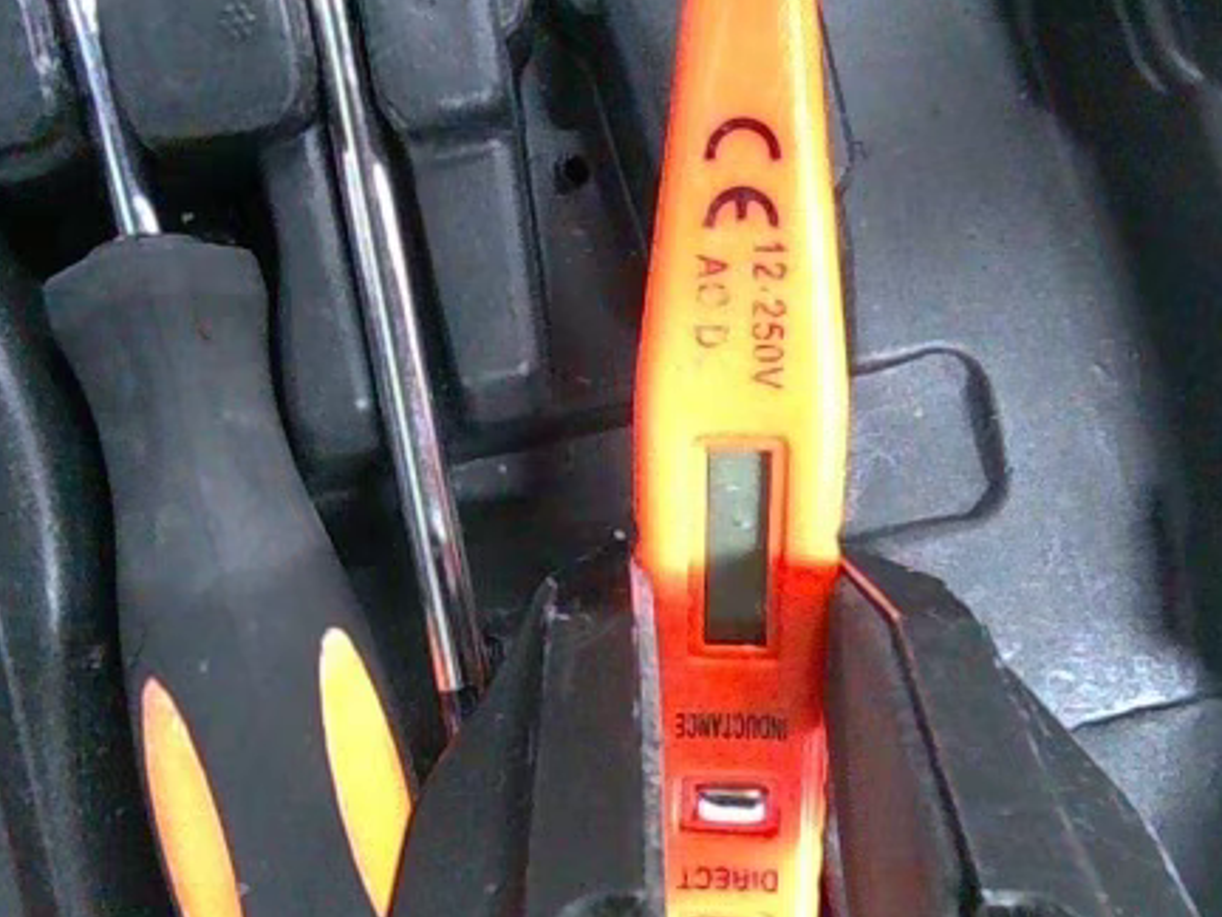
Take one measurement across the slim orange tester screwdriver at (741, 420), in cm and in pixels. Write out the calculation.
Actual size ≈ 1.7 cm
Edges: (637, 420), (847, 420)
Apparent size = 847 - 637 = 210 px
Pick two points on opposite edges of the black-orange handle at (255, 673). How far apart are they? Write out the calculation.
Actual size ≈ 2.0 cm
Edges: (130, 705), (369, 646)
Apparent size = √((369 - 130)² + (705 - 646)²) = 246 px
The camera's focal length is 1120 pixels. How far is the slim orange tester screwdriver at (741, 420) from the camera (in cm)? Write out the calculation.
Distance = focal length × actual size / apparent size = 1120 × 1.7 / 210 = 9.1 cm
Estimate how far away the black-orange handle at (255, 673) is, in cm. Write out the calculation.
Distance = focal length × actual size / apparent size = 1120 × 2.0 / 246 = 9.1 cm
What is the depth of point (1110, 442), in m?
0.12
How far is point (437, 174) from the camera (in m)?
0.10
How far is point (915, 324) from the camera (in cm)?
12.2
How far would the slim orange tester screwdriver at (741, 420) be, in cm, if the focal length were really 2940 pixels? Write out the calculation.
Distance = focal length × actual size / apparent size = 2940 × 1.7 / 210 = 23.8 cm
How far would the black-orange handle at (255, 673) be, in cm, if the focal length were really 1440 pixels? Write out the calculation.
Distance = focal length × actual size / apparent size = 1440 × 2.0 / 246 = 11.7 cm
